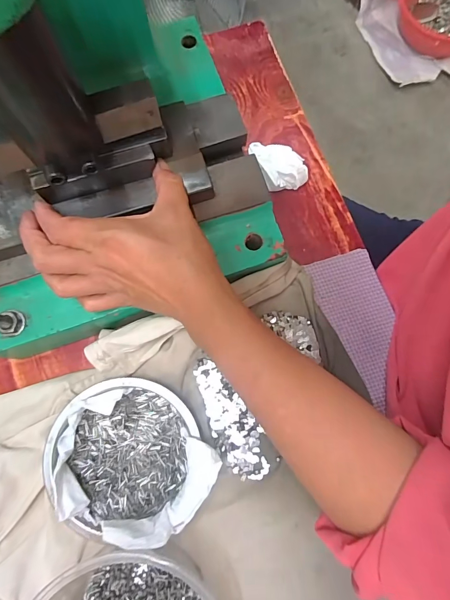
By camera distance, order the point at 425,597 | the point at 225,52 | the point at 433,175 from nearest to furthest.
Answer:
the point at 425,597 → the point at 225,52 → the point at 433,175

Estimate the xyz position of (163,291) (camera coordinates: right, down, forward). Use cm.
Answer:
(-4.1, -0.5, 23.2)

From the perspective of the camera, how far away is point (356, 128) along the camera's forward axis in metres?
1.228

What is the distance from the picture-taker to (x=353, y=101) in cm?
126.5

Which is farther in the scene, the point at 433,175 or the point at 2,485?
the point at 433,175

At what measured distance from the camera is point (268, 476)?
0.297 metres

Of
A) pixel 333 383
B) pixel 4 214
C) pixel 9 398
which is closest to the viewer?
pixel 333 383

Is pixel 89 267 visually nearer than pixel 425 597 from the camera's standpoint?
No

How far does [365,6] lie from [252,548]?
1.722 metres

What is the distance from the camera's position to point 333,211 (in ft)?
1.192

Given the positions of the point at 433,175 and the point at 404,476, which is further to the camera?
the point at 433,175

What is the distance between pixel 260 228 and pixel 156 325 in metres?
0.119

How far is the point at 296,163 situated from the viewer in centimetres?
34.6

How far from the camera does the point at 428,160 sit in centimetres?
121.2

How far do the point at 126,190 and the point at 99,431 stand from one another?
7.84 inches

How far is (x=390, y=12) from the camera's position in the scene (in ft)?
4.352

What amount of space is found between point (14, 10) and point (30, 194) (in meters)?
0.167

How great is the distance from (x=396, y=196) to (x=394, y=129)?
0.279 m

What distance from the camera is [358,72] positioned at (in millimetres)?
1294

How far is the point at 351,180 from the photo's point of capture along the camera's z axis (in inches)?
45.47

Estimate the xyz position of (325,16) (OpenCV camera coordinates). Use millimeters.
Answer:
(392, -1104, 1358)

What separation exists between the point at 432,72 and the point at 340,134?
435mm

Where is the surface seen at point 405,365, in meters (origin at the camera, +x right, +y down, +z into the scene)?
(0.154, 0.057, 0.299)
